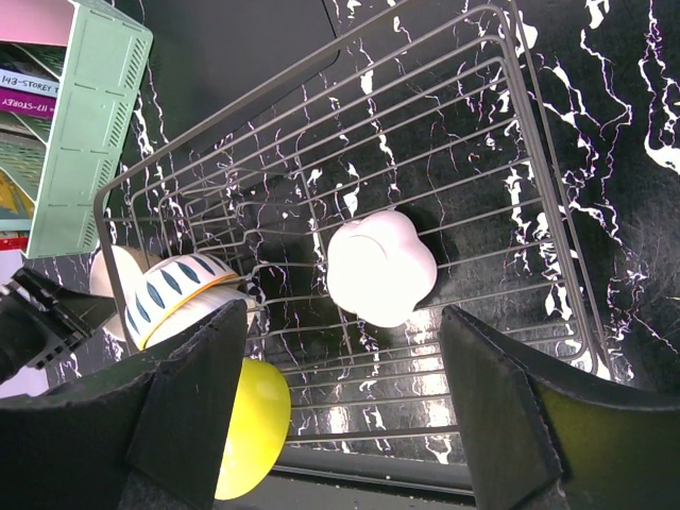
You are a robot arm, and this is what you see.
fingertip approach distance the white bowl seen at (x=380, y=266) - 11.8 centimetres
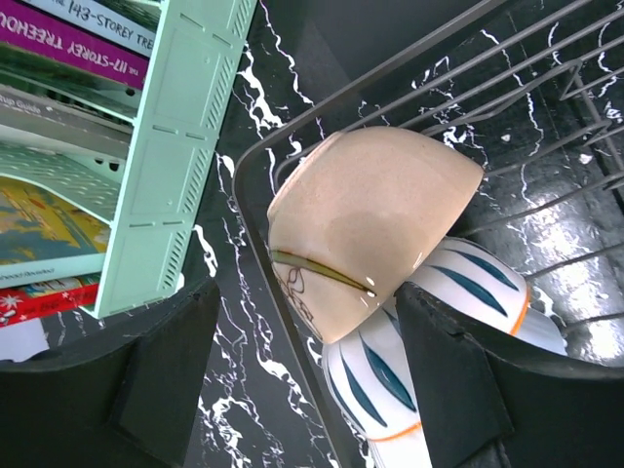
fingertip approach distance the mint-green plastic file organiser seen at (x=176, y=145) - 17.5 centimetres
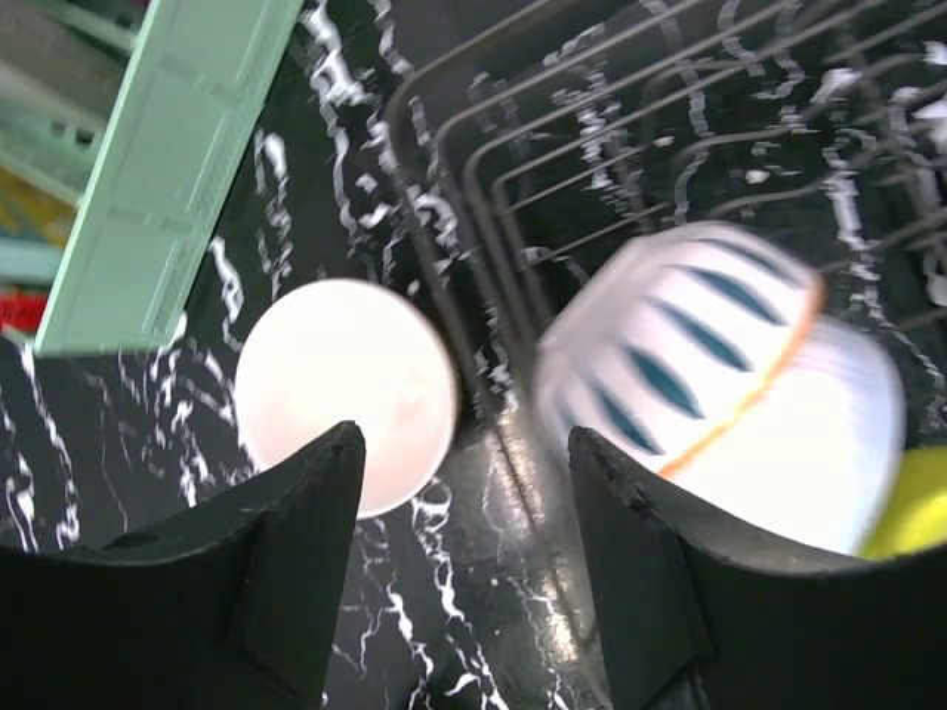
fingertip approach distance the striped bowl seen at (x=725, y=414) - 1.2 centimetres
